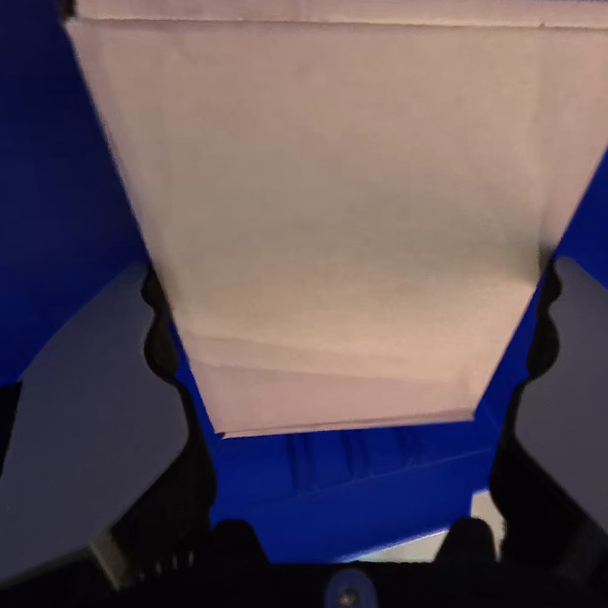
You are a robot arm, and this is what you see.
- At what distance from the camera does pixel [153, 27] appear? (Unit: m)
= 0.075
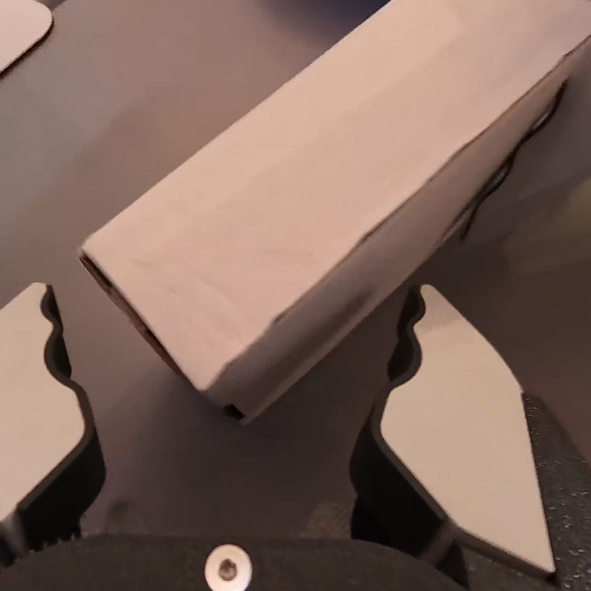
- At what distance from the camera does pixel [206, 141] appear? (Unit: m)
= 0.243
